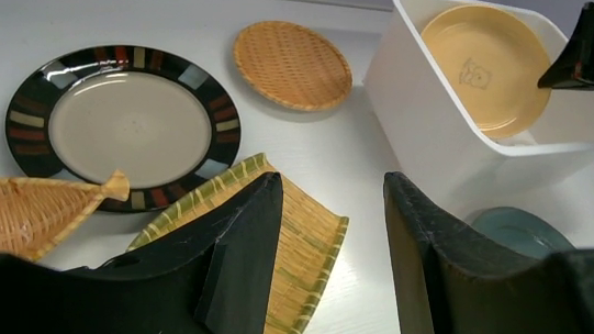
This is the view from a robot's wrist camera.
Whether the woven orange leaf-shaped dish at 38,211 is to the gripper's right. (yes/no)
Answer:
No
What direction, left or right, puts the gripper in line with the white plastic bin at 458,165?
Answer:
Measured against the claw, the white plastic bin at 458,165 lies right.
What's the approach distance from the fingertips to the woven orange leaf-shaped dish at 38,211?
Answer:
Looking down the gripper's axis, the fingertips are behind the woven orange leaf-shaped dish at 38,211 by 94 mm.
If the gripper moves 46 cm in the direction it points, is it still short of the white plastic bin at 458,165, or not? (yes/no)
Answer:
No
